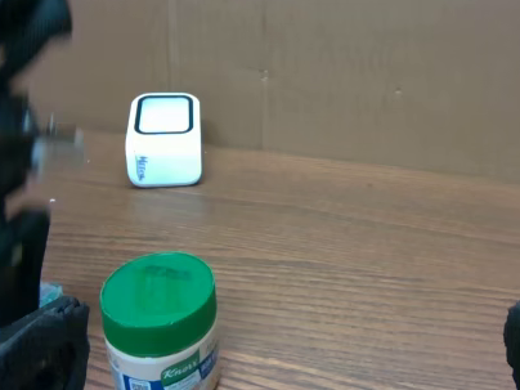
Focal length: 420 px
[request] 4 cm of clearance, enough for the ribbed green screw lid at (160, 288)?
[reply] Nope
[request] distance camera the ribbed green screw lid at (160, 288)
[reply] 9.7 in
